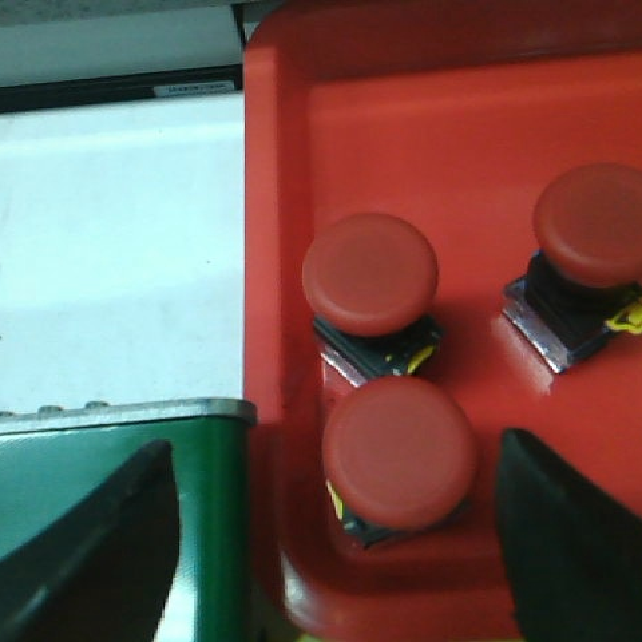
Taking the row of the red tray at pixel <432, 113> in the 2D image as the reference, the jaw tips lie below it.
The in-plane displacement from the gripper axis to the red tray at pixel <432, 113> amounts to 0.041 m right and 0.048 m up.
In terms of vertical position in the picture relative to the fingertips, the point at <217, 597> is further down.
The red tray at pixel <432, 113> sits 0.221 m from the gripper's fingertips.
